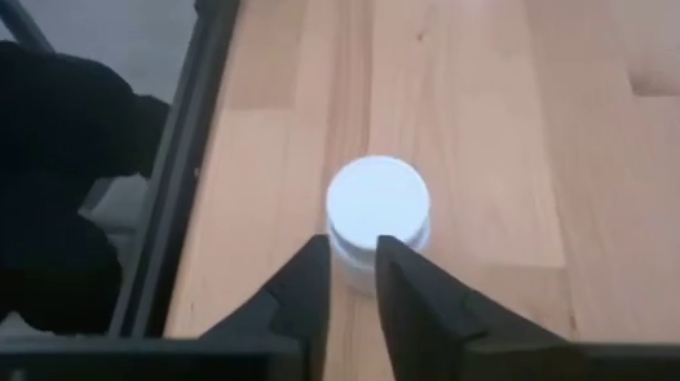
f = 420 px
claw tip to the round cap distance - 4 centimeters
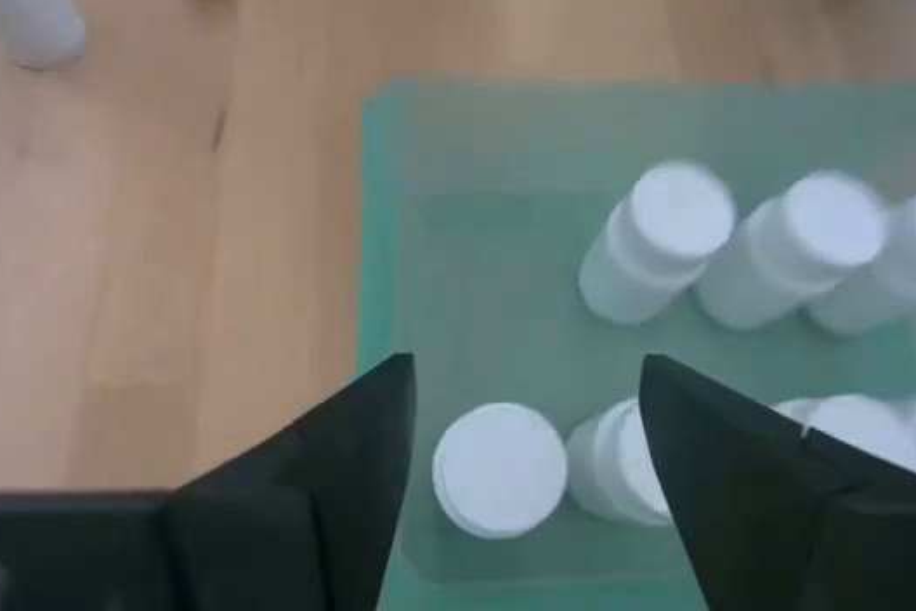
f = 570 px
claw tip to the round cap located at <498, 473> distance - 5 centimeters
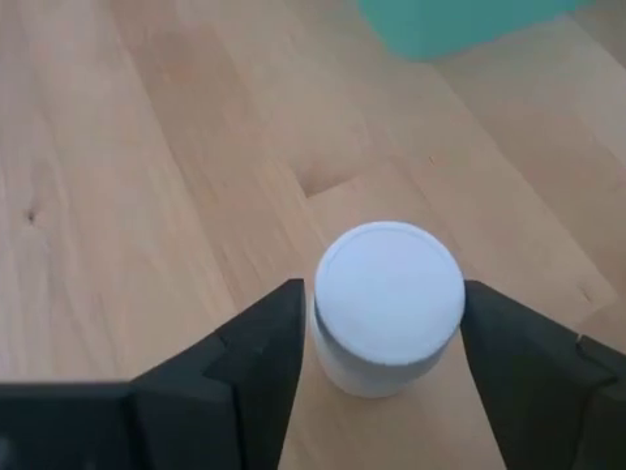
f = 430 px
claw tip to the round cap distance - 1 centimeter
